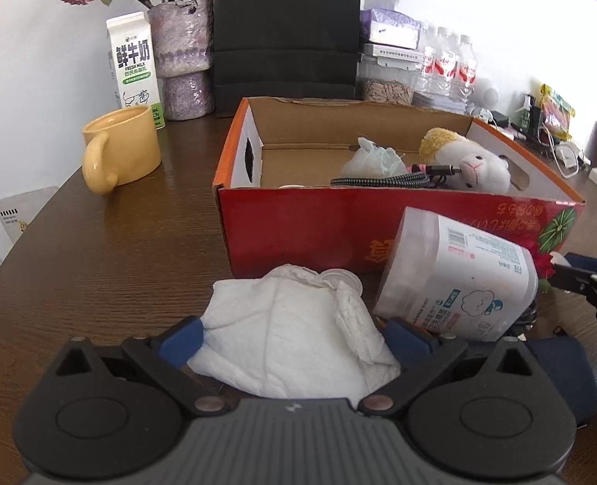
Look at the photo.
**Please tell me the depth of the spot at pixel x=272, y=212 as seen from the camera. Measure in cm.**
Estimated at 15 centimeters.

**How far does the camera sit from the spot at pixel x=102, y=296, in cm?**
Depth: 17 centimeters.

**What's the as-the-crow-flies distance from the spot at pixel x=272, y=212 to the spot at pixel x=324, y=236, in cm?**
The distance is about 3 centimeters.

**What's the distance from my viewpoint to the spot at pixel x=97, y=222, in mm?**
239 millimeters from the camera.

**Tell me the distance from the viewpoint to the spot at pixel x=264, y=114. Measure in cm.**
Close to 32 centimeters.

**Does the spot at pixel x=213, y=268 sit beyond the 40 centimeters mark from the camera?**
no

